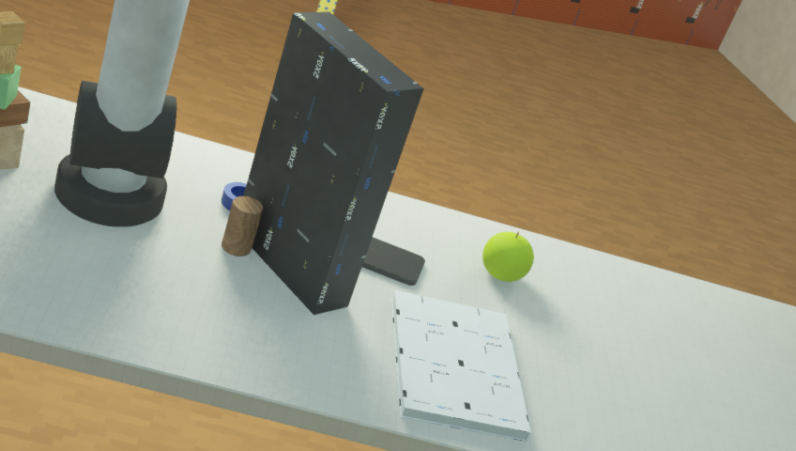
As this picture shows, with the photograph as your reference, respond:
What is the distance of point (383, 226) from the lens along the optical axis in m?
1.65

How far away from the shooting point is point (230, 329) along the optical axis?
1357 mm

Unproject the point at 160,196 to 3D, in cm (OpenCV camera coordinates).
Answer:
(-30.1, -3.6, 148.3)

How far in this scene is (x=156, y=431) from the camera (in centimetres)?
223.3

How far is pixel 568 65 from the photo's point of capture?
448.0cm

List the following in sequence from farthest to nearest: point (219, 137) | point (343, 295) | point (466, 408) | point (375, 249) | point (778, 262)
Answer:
1. point (778, 262)
2. point (219, 137)
3. point (375, 249)
4. point (343, 295)
5. point (466, 408)

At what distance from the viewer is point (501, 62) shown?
4302 mm

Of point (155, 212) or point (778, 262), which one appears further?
point (778, 262)

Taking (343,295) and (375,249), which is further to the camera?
(375,249)

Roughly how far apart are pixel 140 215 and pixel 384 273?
1.062 ft

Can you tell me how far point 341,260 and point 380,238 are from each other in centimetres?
23.0

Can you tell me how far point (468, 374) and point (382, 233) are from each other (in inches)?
12.08

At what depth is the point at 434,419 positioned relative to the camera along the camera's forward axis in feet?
4.35

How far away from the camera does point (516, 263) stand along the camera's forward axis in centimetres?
158.2

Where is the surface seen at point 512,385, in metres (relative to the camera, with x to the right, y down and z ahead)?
(0.137, 0.192, 1.403)

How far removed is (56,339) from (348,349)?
337mm

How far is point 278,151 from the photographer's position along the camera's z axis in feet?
4.70
